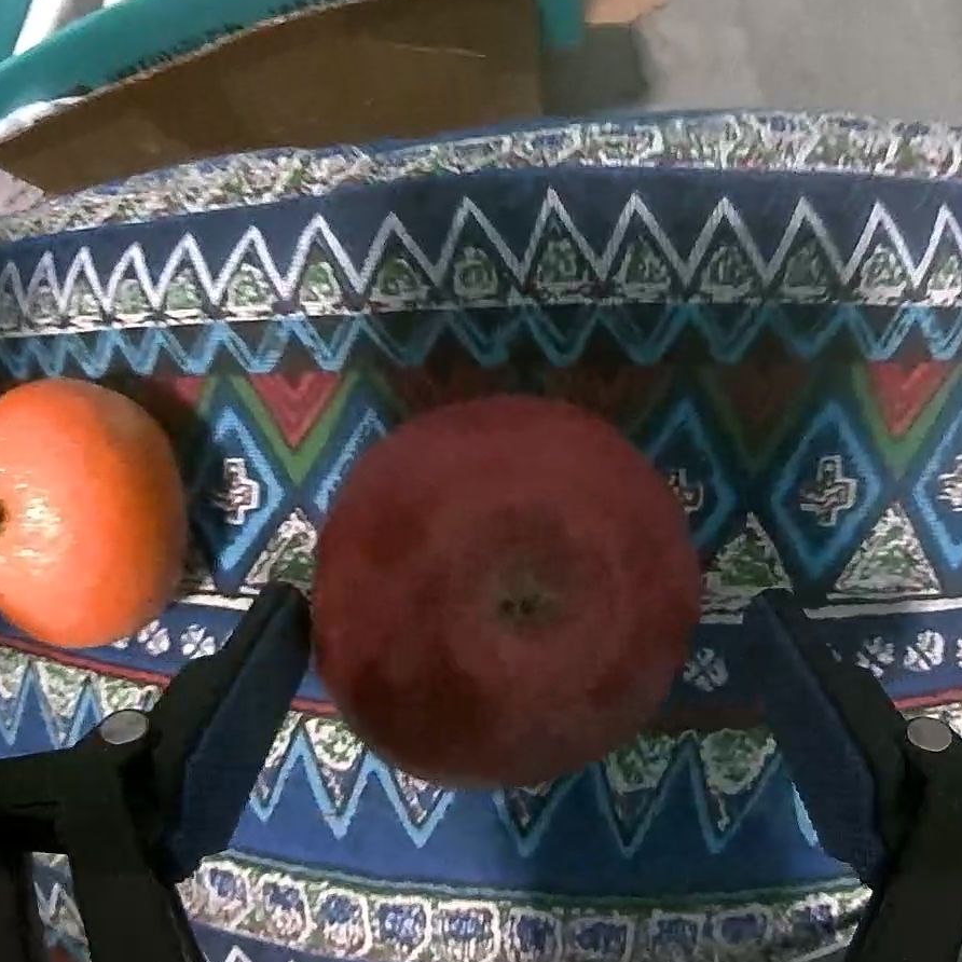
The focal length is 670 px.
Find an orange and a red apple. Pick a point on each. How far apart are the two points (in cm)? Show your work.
Orange: at (67, 493), depth ≈ 11.1 cm
Red apple: at (505, 595), depth ≈ 9.2 cm
Gap in the image plane ≈ 8.9 cm
Depth gap = 11.1 - 9.2 = 1.9 cm
Total distance = sqrt(gap in the image plane^2 + depth gap^2) = sqrt(8.9^2 + 1.9^2) = 9.1 cm
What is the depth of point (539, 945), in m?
0.135
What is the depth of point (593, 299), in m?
0.139
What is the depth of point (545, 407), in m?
0.109
